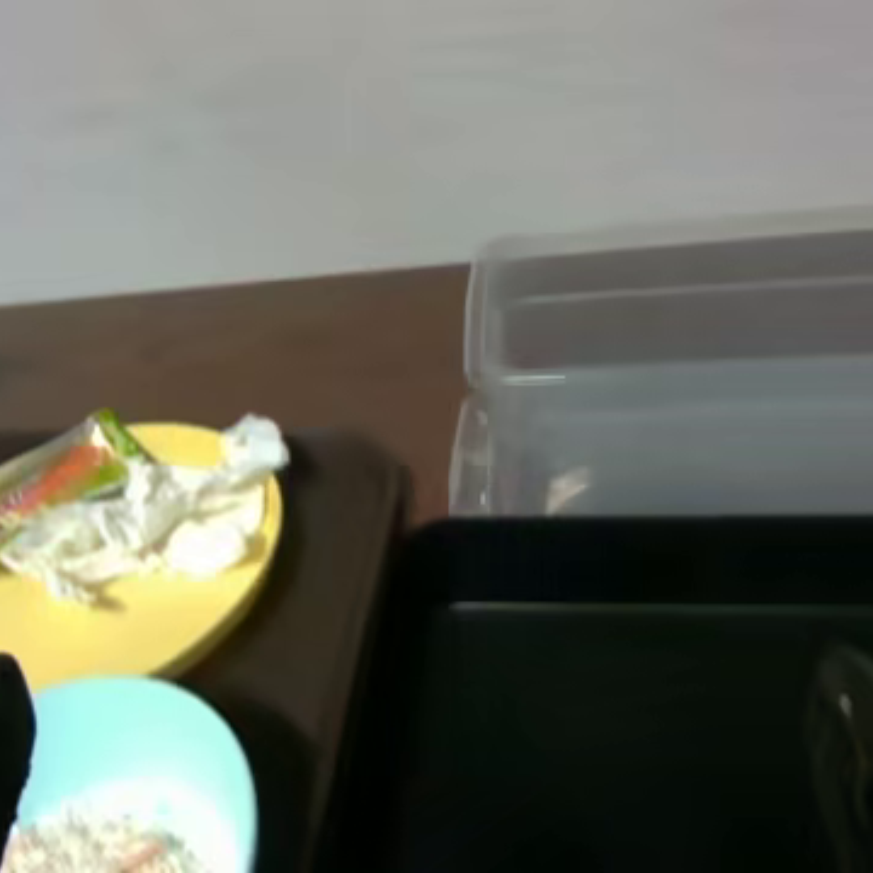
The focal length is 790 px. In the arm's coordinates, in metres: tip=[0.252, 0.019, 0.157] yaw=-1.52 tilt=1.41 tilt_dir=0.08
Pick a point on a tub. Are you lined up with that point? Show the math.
Tub: at (825, 364)
Spot straight below the gripper: below the image
Offset right in the image ≈ 0.192 m
Offset up in the image ≈ 0.290 m
Image right, in the arm's axes = (cos(yaw), sin(yaw)) = (cos(-1.52), sin(-1.52)) = (0.051, -0.999)
Image up, in the arm's axes = (-sin(yaw), cos(yaw)) = (0.999, 0.051)
Move = offset right · image right + offset up · image up = 0.192 · (0.051, -0.999) + 0.290 · (0.999, 0.051) = (0.300, -0.177) m
Target = tip + move = (0.252, 0.019) + (0.300, -0.177) = (0.552, -0.158) m
Distance to move = √(0.300² + (-0.177)²) = 0.348 m
Lined up (within 0.02 m)? 0.348 ≥ 0.02, so no
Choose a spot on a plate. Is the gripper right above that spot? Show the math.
Plate: at (158, 617)
Spot straight below the gripper: below the image
Offset right in the image ≈ -0.129 m
Offset up in the image ≈ 0.174 m
Image right, in the arm's axes = (cos(yaw), sin(yaw)) = (cos(-1.52), sin(-1.52)) = (0.051, -0.999)
Image up, in the arm's axes = (-sin(yaw), cos(yaw)) = (0.999, 0.051)
Move = offset right · image right + offset up · image up = -0.129 · (0.051, -0.999) + 0.174 · (0.999, 0.051) = (0.167, 0.138) m
Target = tip + move = (0.252, 0.019) + (0.167, 0.138) = (0.419, 0.157) m
Distance to move = √(0.167² + 0.138²) = 0.217 m
Lined up (within 0.02 m)? 0.217 ≥ 0.02, so no
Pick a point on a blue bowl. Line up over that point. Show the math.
Blue bowl: at (120, 777)
Spot straight below the gripper: below the image
Offset right in the image ≈ -0.119 m
Offset up in the image ≈ 0.095 m
Image right, in the arm's axes = (cos(yaw), sin(yaw)) = (cos(-1.52), sin(-1.52)) = (0.051, -0.999)
Image up, in the arm's axes = (-sin(yaw), cos(yaw)) = (0.999, 0.051)
Move = offset right · image right + offset up · image up = -0.119 · (0.051, -0.999) + 0.095 · (0.999, 0.051) = (0.089, 0.124) m
Target = tip + move = (0.252, 0.019) + (0.089, 0.124) = (0.341, 0.143) m
Distance to move = √(0.089² + 0.124²) = 0.153 m
Lined up already (within 0.02 m)? 0.153 ≥ 0.02, so no
